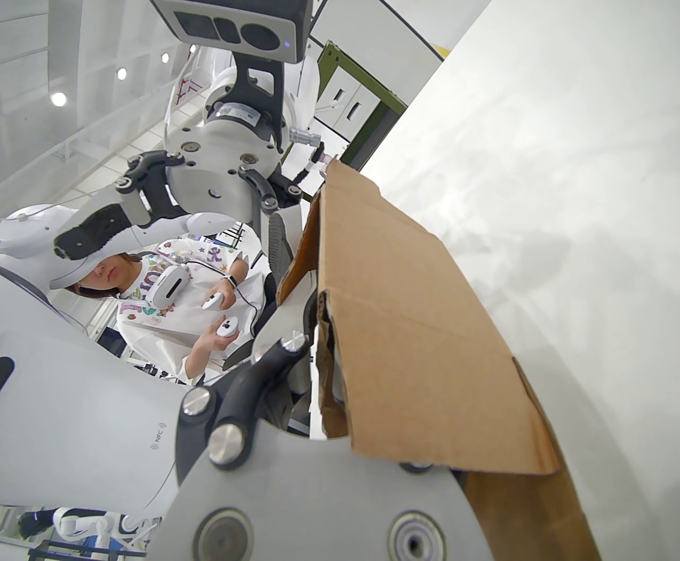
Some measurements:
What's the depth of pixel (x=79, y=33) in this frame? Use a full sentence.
The distance from the camera to pixel (x=79, y=33) comes out to 3.047 m.
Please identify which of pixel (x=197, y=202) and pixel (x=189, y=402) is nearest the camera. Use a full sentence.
Between pixel (x=189, y=402) and pixel (x=197, y=202), the nearer to the camera turns out to be pixel (x=189, y=402).
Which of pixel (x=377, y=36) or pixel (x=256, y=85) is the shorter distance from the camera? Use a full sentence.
Weighing pixel (x=377, y=36) against pixel (x=256, y=85) for camera distance, the nearer is pixel (x=256, y=85).
